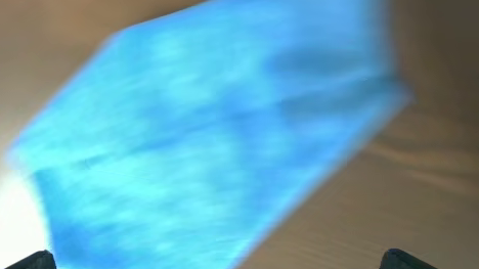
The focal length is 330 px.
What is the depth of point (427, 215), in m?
0.282
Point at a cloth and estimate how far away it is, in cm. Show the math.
Location: (230, 97)
Edges: (132, 26), (300, 201)
Apparent span = √((300 - 132)² + (201 - 26)²) = 243 px
True span ≈ 19.7 cm
Distance = focal length × true span / apparent span = 330 × 19.7 / 243 = 26.8 cm
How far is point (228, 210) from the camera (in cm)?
27.9
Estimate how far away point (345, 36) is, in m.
0.263
